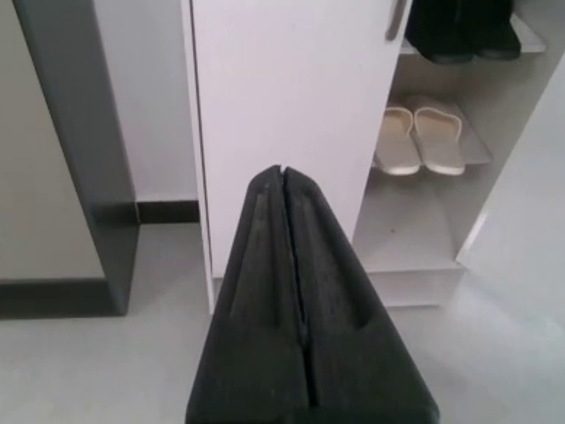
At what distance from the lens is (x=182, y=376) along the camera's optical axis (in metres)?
1.015

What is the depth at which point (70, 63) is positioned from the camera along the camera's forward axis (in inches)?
28.56

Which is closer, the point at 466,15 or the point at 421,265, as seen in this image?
the point at 466,15

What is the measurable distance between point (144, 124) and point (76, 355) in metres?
0.541

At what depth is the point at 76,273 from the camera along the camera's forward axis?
3.110ft

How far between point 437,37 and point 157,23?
51.4 cm

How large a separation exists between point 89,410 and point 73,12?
30.27 inches

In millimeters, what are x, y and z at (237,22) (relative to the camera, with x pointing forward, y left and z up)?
(602, 59, 243)

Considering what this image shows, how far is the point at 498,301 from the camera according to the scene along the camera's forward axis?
120.7 cm

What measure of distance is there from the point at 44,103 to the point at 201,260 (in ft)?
2.089

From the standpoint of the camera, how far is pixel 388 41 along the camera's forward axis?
64.5 centimetres

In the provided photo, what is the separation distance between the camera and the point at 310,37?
62.7 centimetres

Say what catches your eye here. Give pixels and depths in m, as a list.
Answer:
- closed door (288, 67): 0.658 m

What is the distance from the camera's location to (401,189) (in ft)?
3.955

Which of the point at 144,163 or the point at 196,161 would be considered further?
the point at 144,163

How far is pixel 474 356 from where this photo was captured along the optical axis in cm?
110.8

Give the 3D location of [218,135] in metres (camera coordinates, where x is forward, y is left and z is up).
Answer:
(0.733, 0.101, 0.118)

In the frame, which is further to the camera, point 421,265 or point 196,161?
point 421,265
